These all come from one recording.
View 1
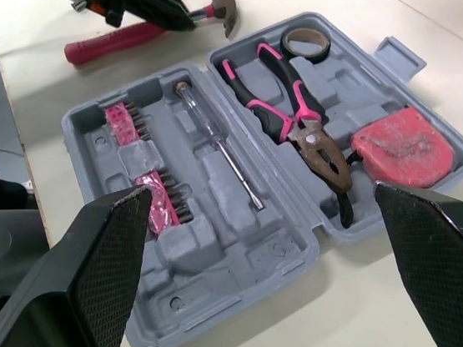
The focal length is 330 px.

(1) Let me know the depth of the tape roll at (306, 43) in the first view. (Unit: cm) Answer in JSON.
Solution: {"value_cm": 30}
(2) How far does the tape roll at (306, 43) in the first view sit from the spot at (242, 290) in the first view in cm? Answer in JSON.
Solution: {"value_cm": 22}
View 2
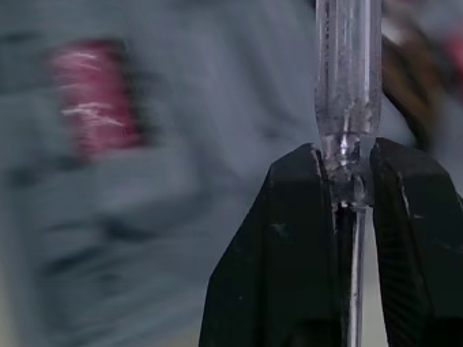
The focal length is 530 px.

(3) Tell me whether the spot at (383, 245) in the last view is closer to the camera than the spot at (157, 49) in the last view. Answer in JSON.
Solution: {"value": true}
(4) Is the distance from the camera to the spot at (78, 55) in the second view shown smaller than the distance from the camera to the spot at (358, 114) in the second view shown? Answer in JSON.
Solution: {"value": false}
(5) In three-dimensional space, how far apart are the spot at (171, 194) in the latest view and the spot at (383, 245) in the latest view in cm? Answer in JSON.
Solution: {"value_cm": 12}
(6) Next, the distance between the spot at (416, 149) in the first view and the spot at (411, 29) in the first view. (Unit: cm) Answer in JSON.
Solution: {"value_cm": 16}
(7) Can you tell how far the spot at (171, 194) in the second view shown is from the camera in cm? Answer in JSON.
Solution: {"value_cm": 19}
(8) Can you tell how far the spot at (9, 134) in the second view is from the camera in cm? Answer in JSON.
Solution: {"value_cm": 20}
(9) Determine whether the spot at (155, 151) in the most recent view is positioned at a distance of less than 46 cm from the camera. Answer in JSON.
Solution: {"value": true}
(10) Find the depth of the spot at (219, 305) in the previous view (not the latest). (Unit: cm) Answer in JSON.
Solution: {"value_cm": 19}
